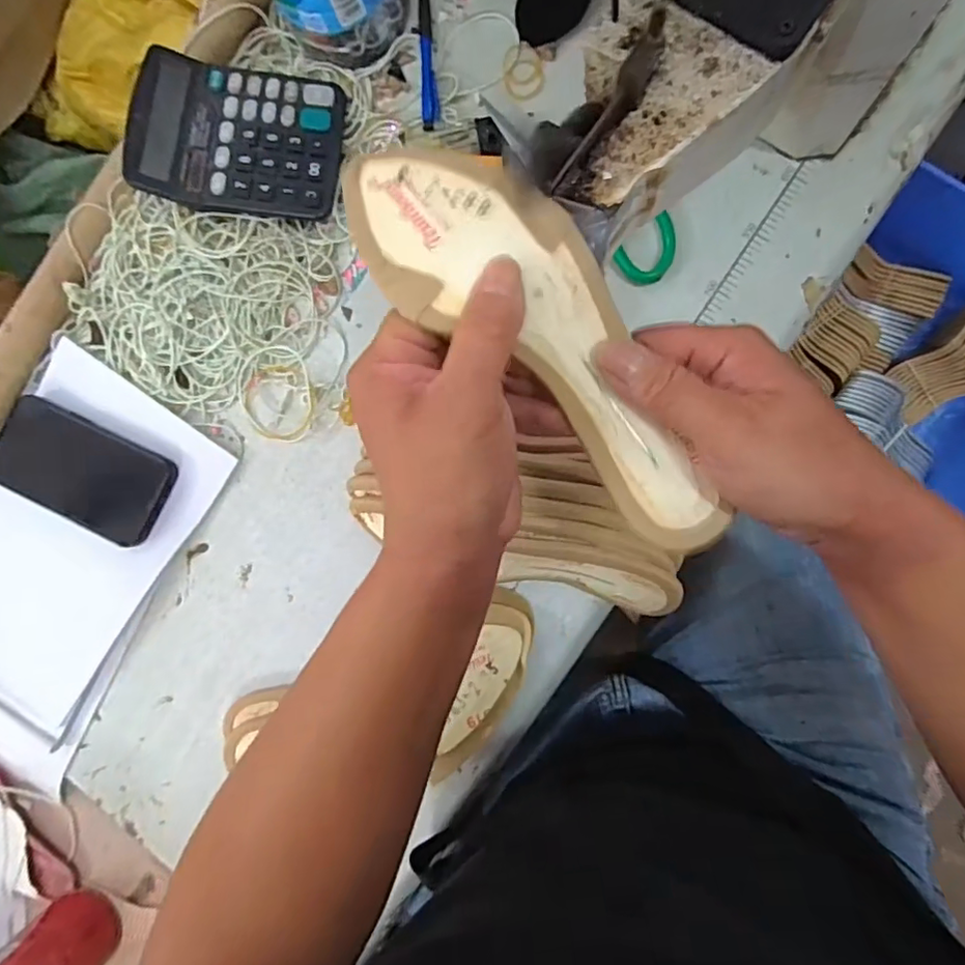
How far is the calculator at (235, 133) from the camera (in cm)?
45.4
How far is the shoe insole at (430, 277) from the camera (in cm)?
26.8
